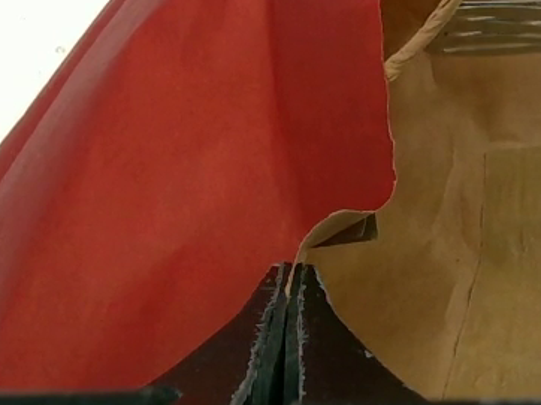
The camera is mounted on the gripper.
> Compared with the spot at (299, 53), is the spot at (449, 299) closer to the camera?
Options: Yes | No
No
> Is the spot at (481, 274) more remote from the camera than the spot at (277, 214)?
Options: Yes | No
Yes
> Which one is closer to the lens, the spot at (496, 380) or the spot at (190, 21), in this image?
Options: the spot at (496, 380) | the spot at (190, 21)
the spot at (190, 21)
> How far away from the viewer does the spot at (165, 32) sit?
Options: 26 inches | 7 inches | 13 inches | 51 inches
7 inches
